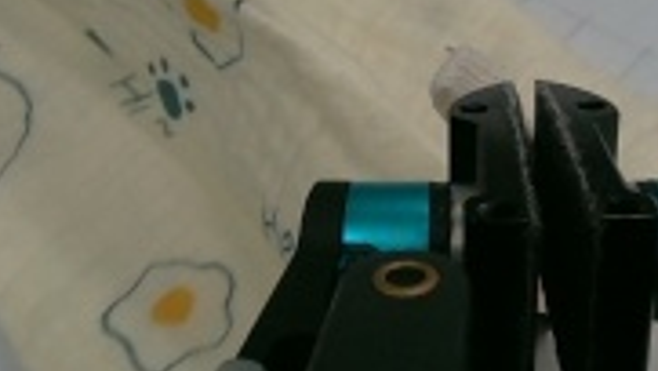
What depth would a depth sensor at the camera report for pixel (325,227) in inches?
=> 3.3
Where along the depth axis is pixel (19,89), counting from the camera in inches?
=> 9.4
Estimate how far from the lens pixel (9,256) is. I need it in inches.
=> 8.0
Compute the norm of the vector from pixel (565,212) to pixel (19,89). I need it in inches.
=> 7.7
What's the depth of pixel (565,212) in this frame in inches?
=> 3.2
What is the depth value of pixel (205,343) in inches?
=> 6.9
